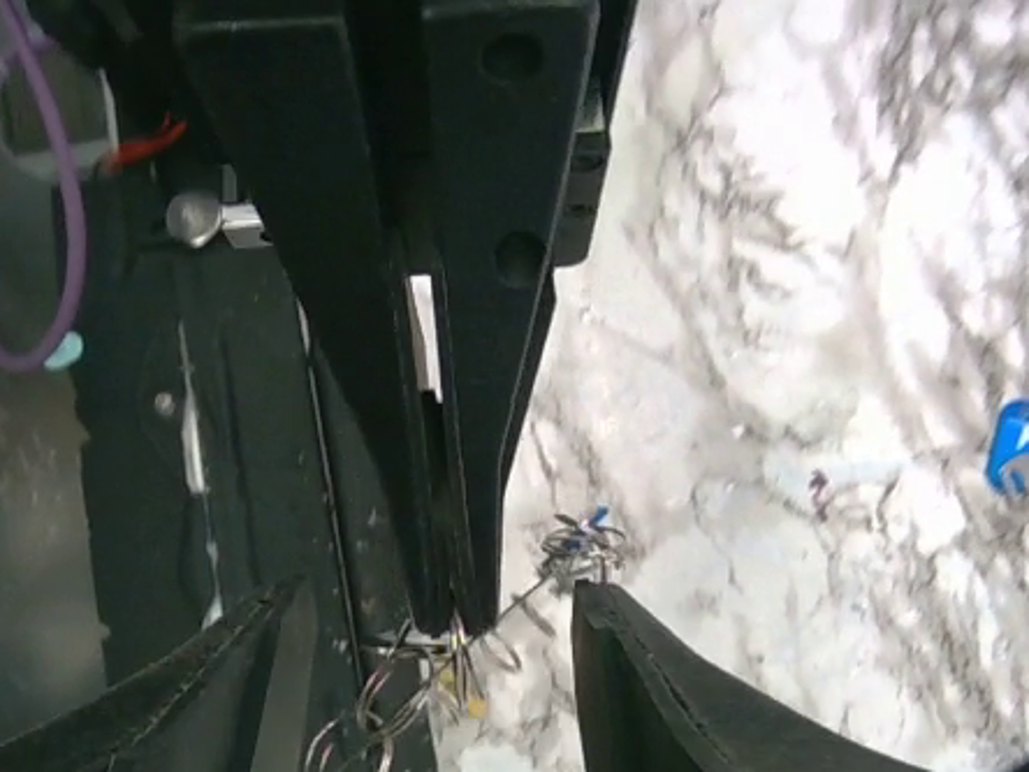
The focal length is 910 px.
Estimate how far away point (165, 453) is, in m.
0.47
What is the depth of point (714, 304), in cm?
46.4
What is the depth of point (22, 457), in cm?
46.9
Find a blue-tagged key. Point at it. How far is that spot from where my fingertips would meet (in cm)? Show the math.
Where the fingertips would meet: at (439, 603), depth ~ 14.9 cm
Blue-tagged key: at (1020, 420), depth ~ 44.5 cm
Forward = object depth - fingertip depth = 44.5 - 14.9 = 29.6 cm
Right of the fingertips ~ 27.5 cm
Down from the fingertips ~ -5.1 cm
Distance = sqrt(forward**2 + right**2 + down**2) = sqrt(29.6**2 + 27.5**2 + (-5.1)**2) = 40.7 cm
